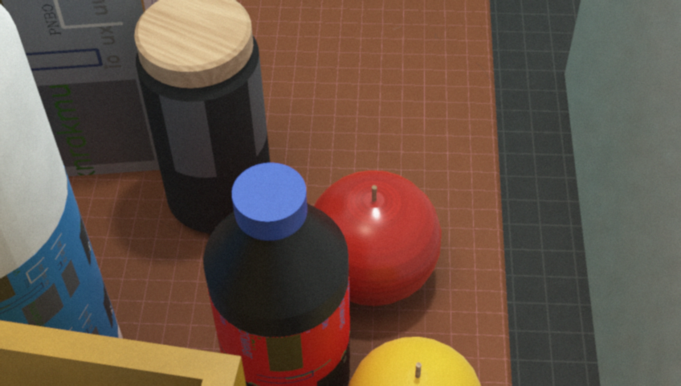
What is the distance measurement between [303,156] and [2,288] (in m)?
0.26

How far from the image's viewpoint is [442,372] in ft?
1.58

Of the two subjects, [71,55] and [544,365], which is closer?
[71,55]

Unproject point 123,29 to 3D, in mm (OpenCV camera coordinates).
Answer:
(-111, -83, 542)

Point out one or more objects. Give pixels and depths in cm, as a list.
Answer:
- jar [201,103]: 51.2 cm

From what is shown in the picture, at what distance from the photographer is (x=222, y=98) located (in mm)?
514

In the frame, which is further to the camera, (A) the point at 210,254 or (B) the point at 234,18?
(B) the point at 234,18

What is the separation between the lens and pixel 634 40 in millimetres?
1122

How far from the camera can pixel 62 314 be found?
0.44 m

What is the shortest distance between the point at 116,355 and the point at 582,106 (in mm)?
1171

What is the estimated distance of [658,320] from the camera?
99.3cm

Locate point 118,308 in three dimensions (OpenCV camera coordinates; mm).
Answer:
(-120, 62, 574)

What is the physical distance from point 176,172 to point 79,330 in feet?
0.41

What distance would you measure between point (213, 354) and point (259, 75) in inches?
9.93

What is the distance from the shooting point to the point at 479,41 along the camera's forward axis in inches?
27.41

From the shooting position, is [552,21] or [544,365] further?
[552,21]

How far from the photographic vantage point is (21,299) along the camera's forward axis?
417 mm

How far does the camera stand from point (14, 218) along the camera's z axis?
0.39 m
